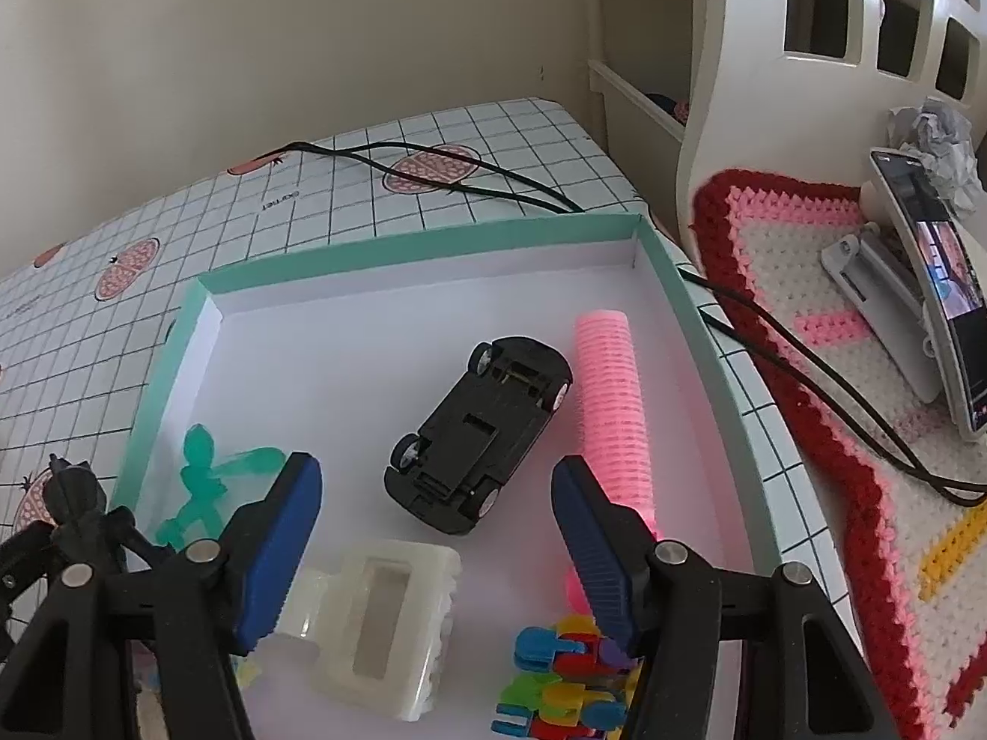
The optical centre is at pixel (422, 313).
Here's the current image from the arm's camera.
Give me the signed offset of the upside-down black toy car from the camera along each of the axes x right, y down, z forward, in millimetres.

14, 29, 140

Please state where the pink hair roller is relative to the camera as three numbers (x, y, z) in millimetres, using axes x right, y down, z forward.

59, 21, 141

